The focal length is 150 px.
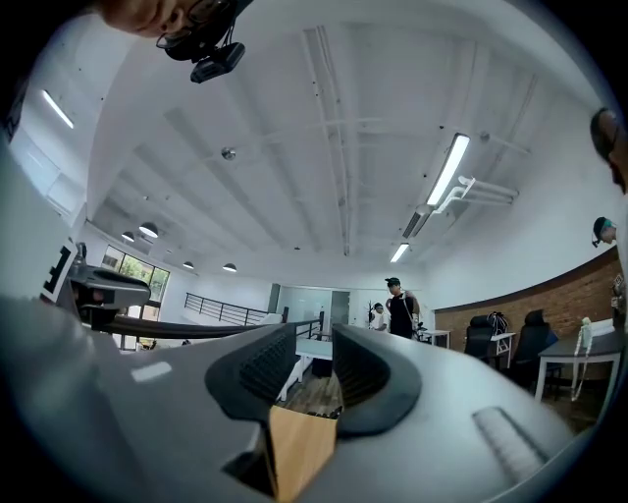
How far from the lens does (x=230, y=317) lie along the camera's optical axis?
4.87 metres

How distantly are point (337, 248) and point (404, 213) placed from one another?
260.1 cm

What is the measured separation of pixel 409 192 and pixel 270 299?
5.29 metres

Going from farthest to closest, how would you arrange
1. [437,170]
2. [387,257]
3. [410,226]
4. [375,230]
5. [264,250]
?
[264,250], [387,257], [375,230], [410,226], [437,170]

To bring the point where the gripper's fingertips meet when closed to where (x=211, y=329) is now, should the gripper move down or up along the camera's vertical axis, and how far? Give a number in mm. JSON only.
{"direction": "down", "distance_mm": 446}

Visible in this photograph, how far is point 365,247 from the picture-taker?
4.59 meters

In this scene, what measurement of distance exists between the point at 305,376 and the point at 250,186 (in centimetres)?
379.3

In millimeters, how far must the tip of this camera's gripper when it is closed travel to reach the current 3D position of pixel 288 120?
2318

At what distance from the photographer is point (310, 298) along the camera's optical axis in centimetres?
585.7

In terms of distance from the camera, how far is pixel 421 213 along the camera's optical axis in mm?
1948

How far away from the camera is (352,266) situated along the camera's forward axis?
4981 millimetres

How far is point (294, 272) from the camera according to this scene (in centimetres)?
535.3

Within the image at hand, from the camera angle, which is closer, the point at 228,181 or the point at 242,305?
the point at 228,181

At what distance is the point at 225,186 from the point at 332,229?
9.150 feet

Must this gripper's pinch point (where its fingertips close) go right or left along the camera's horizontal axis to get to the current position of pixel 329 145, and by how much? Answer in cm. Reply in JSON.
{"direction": "right", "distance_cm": 19.3}

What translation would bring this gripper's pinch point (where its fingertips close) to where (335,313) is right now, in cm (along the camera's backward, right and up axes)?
(-550.8, 79.9, -245.1)

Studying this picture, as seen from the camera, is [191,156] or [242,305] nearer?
[191,156]

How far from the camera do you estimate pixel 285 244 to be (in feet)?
17.69

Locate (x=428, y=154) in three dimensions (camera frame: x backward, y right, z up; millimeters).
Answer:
(-1601, 1642, 1405)

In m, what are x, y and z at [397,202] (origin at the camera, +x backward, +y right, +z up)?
(-2.640, 1.646, 0.967)

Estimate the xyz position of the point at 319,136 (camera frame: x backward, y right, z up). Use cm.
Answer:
(-173.7, 5.7, 159.5)

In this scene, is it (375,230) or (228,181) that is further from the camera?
(375,230)

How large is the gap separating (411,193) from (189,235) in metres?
6.92

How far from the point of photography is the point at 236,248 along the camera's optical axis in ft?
18.57

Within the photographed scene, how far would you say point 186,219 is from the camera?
12.778 ft

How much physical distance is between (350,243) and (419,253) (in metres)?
2.22

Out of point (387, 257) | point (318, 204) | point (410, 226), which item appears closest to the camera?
point (410, 226)
